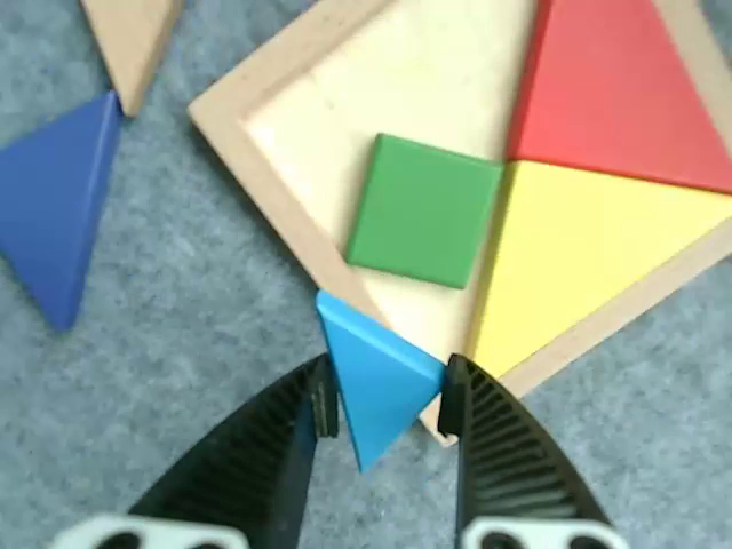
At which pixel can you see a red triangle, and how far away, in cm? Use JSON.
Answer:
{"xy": [618, 93], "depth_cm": 13.5}

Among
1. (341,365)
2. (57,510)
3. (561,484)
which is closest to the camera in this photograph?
(561,484)

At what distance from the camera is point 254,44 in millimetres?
136

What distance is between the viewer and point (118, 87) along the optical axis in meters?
0.129

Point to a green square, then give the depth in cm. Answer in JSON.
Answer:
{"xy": [423, 211], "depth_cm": 13.8}

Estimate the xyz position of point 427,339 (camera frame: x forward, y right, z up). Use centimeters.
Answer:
(15.4, 1.4, -1.9)

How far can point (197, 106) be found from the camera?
131 mm

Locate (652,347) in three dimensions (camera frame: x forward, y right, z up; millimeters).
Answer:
(162, 85, -23)

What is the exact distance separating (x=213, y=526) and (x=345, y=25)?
113 millimetres

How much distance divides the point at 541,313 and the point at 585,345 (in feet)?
0.057

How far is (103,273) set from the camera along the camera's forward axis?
0.486 ft

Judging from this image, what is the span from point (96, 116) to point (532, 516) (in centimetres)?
13.2

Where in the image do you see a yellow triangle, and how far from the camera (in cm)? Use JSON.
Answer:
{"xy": [583, 253], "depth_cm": 14.5}

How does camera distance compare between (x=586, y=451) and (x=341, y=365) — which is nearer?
(x=341, y=365)

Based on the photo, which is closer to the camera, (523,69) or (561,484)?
(561,484)

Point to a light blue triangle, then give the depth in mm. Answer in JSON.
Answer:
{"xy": [383, 379], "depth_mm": 112}

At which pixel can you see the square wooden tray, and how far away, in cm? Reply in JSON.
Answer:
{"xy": [264, 174], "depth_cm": 13.6}

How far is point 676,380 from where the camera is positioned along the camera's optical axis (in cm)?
16.5

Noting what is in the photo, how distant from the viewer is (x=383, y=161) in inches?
5.31

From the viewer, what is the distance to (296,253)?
0.461ft

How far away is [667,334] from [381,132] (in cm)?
10.9

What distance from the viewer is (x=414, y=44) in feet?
0.447
